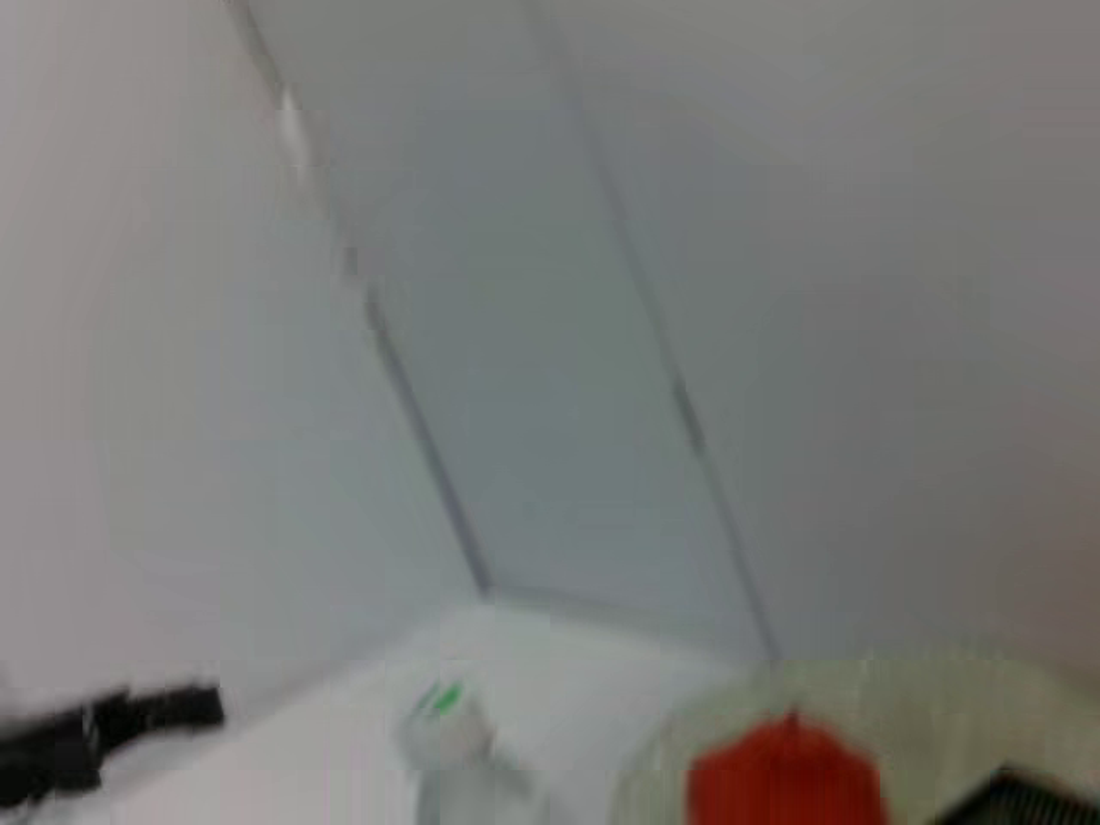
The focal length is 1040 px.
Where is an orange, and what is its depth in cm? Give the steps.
Position in the image: (788, 784)
Edges: (691, 768), (873, 768)
Apparent span = 873 - 691 = 182 px
True span ≈ 8.2 cm
Distance = focal length × true span / apparent span = 1040 × 8.2 / 182 = 46.9 cm
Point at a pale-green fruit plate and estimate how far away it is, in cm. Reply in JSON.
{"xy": [935, 684], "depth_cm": 52.3}
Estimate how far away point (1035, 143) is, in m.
0.410
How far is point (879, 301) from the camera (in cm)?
50.0
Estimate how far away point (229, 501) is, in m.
0.894
